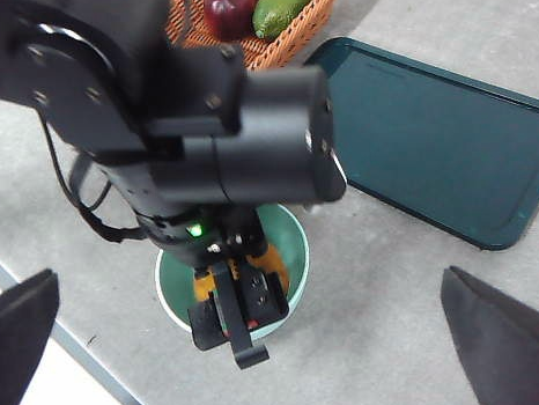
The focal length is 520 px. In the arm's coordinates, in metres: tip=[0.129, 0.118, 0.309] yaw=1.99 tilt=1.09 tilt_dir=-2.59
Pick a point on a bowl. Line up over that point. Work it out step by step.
Bowl: pixel (293, 253)
Spot straight below the gripper: below the image
Gap right in the image ≈ -0.025 m
Gap up in the image ≈ 0.146 m
Image right, in the arm's axes = (cos(yaw), sin(yaw)) = (cos(1.99), sin(1.99)) = (-0.407, 0.913)
Image up, in the arm's axes = (-sin(yaw), cos(yaw)) = (-0.913, -0.407)
Move = gap right * image right + gap up * image up = -0.025 * (-0.407, 0.913) + 0.146 * (-0.913, -0.407) = (-0.123, -0.082) m
Goal = tip + move = (0.129, 0.118) + (-0.123, -0.082) = (0.006, 0.036) m
Length of the move = sqrt((-0.123)^2 + (-0.082)^2) = 0.148 m
Lined up to begin with (within 0.02 m)? 0.148 >= 0.02, so no
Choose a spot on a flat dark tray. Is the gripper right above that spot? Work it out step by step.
Flat dark tray: pixel (450, 149)
Spot straight below the gripper: below the image
Gap right in the image ≈ 0.118 m
Gap up in the image ≈ 0.258 m
Image right, in the arm's axes = (cos(yaw), sin(yaw)) = (cos(1.99), sin(1.99)) = (-0.407, 0.913)
Image up, in the arm's axes = (-sin(yaw), cos(yaw)) = (-0.913, -0.407)
Move = gap right * image right + gap up * image up = 0.118 * (-0.407, 0.913) + 0.258 * (-0.913, -0.407) = (-0.284, 0.003) m
Goal = tip + move = (0.129, 0.118) + (-0.284, 0.003) = (-0.155, 0.121) m
Length of the move = sqrt((-0.284)^2 + 0.003^2) = 0.284 m
Lined up (within 0.02 m)? 0.284 >= 0.02, so no
